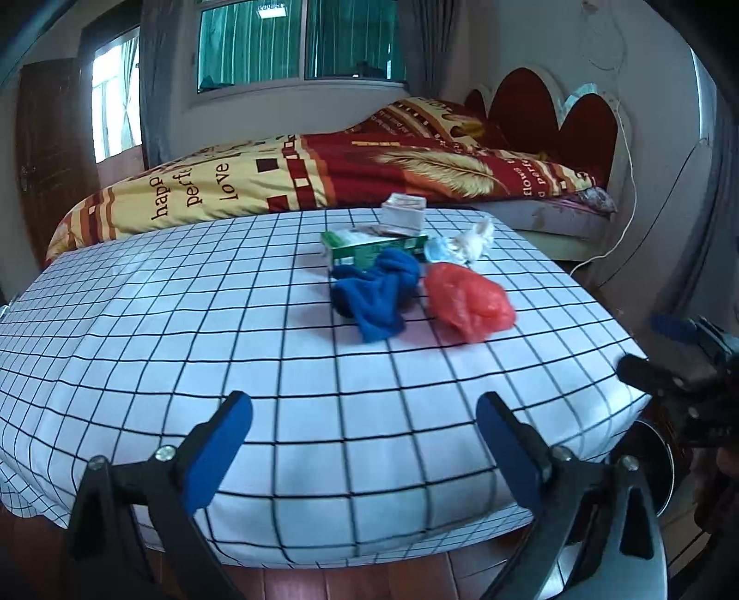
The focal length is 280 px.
How far back from the lens is the spot at pixel (200,129)?
[A] 0.694m
[B] 3.124m
[C] 1.473m

[C]

What is the distance between the camera and the spot at pixel (279,375)?
[A] 0.215m
[B] 0.127m
[C] 0.075m

[A]

Answer this for the image: the spot at pixel (436,459) closer to the camera than the spot at pixel (206,466)?
[A] No
[B] Yes

[A]

For the spot at pixel (260,467) and the spot at pixel (411,245), whose distance to the camera is larger?
[A] the spot at pixel (411,245)
[B] the spot at pixel (260,467)

[A]

Estimate how far from the lens the spot at pixel (384,115) is.
[A] 0.238m
[B] 0.792m
[C] 0.434m
[D] 1.446m

[D]

What is the distance between the spot at pixel (206,466) and the spot at pixel (384,115), measured point to point?
[A] 1.904m
[B] 0.801m
[C] 0.520m
[D] 1.235m

[A]

dist the spot at pixel (200,129) to the spot at pixel (279,375)?
[A] 2.171m
[B] 1.345m
[C] 5.661m
[D] 3.506m

[A]

